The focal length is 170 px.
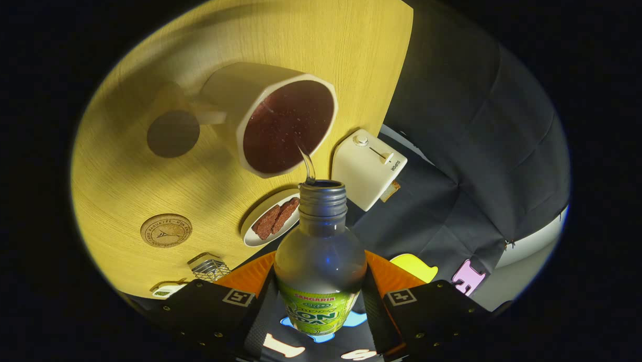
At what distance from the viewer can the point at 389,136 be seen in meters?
0.89

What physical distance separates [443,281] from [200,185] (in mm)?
278

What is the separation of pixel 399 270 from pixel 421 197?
29.95 inches

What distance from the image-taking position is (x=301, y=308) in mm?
91

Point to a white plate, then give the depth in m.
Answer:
[250, 238], 0.371 m

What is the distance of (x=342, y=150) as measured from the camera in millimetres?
394

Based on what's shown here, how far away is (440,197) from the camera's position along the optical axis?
0.72 metres

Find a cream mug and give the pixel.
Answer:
(276, 121)

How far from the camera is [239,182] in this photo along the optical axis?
0.25 m

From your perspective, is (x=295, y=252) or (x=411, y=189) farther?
(x=411, y=189)

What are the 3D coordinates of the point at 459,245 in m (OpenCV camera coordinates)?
(0.727, 0.379, 0.612)

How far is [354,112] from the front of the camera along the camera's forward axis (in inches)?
13.96

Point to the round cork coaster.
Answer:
[165,230]

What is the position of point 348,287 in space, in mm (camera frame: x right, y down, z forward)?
(17, 77, 88)

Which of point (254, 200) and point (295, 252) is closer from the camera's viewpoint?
point (295, 252)

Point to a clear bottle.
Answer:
(319, 257)

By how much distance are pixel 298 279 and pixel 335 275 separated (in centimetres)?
2.3

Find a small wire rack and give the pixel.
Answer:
[209, 267]

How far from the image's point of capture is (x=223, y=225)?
291 mm

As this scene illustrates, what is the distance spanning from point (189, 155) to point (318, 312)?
0.22 m

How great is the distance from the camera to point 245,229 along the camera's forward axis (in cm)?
30.4

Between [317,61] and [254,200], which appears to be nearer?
[317,61]

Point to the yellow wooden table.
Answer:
(140, 173)
